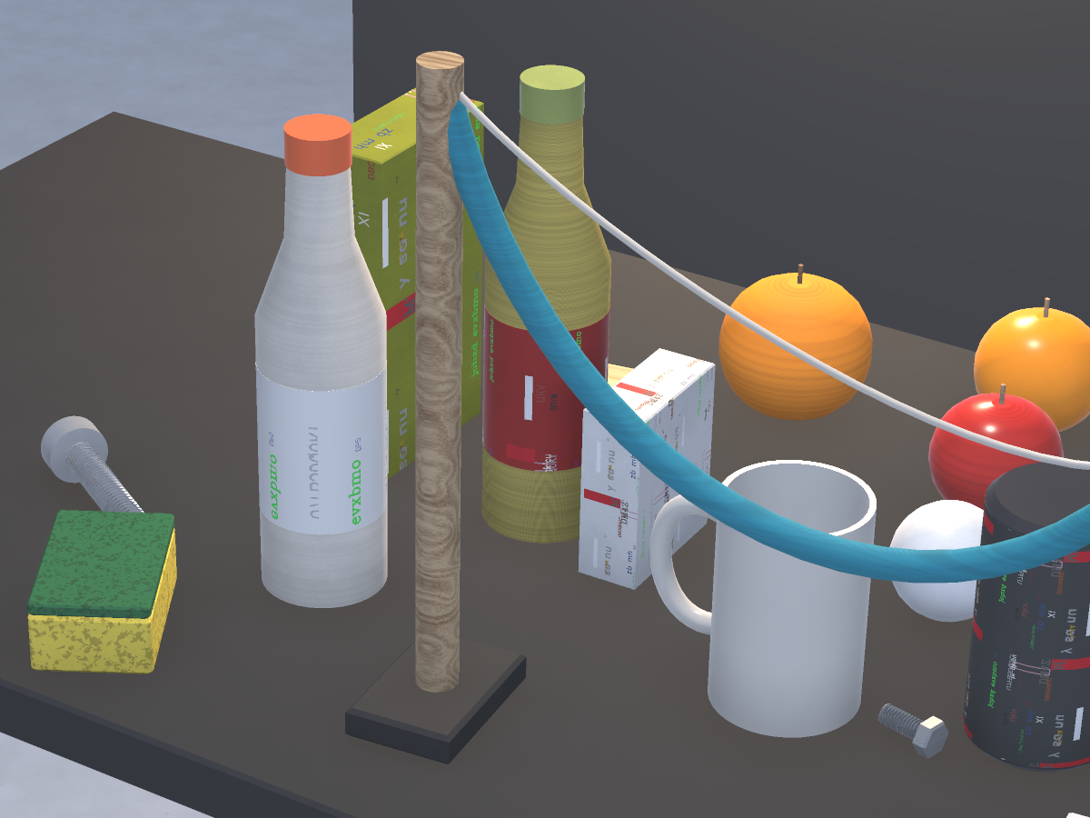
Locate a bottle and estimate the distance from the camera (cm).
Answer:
[322, 387], 141.4 cm

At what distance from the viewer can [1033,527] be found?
4.295 feet

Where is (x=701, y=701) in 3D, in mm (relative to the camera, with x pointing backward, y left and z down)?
(-1407, -70, 131)

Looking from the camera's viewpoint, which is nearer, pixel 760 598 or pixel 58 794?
pixel 760 598

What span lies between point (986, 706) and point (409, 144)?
39.2 centimetres

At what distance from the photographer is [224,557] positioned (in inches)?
59.36

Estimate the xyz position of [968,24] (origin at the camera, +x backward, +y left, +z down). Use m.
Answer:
(-1.959, -0.265, -0.240)

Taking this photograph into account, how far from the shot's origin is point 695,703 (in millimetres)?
1405

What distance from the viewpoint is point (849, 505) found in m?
1.388

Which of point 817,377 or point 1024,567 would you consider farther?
point 817,377

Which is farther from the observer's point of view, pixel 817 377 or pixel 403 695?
pixel 817 377

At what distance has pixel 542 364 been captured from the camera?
147.9cm

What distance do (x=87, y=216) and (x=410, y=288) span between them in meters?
0.367

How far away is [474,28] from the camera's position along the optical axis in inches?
85.21

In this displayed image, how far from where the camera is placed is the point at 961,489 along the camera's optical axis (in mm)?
1526

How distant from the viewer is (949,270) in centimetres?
203.9

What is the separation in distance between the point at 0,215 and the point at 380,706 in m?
0.587

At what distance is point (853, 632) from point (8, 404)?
0.505 m

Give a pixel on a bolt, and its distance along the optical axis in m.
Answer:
[916, 729], 1.372 m
